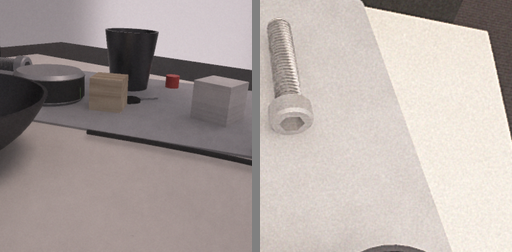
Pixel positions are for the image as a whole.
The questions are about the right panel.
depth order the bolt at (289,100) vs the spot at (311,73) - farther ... spot at (311,73)
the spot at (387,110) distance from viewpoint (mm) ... 361
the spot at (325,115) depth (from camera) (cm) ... 34.3
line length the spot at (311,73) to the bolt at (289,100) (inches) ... 2.7
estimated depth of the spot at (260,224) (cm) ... 27.8
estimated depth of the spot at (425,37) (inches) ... 17.1
